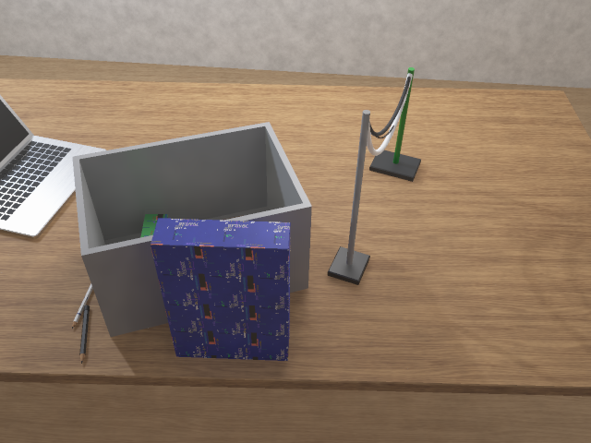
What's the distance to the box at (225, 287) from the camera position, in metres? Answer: roughly 0.91 meters
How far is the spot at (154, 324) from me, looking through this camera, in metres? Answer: roughly 1.09 meters
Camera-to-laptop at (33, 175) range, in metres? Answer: roughly 1.37 meters
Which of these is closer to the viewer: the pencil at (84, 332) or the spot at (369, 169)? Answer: the pencil at (84, 332)
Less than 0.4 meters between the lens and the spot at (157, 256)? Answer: no
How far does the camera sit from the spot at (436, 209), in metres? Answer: roughly 1.33 meters
